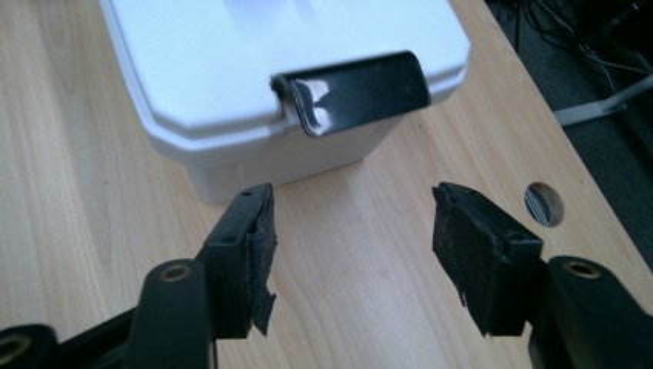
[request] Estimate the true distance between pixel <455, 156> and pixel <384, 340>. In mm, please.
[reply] About 192 mm apart.
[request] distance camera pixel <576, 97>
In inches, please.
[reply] Roughly 51.7 in.
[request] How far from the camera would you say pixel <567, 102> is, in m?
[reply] The camera is 1.291 m from pixel <567, 102>.
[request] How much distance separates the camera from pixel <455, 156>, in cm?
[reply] About 34.1 cm.
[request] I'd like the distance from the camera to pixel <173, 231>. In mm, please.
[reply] Roughly 251 mm.
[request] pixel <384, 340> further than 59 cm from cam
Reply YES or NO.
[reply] NO
